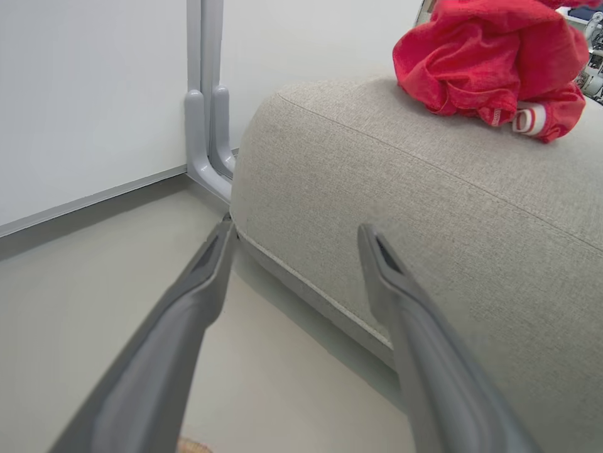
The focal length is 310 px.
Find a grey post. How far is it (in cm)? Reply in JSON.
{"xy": [205, 113], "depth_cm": 64.2}
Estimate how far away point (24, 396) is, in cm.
35.1
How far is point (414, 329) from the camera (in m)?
0.070
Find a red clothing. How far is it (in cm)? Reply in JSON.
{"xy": [488, 63], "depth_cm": 29.7}
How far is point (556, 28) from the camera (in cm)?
26.4
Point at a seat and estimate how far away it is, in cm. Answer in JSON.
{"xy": [482, 221], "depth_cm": 27.5}
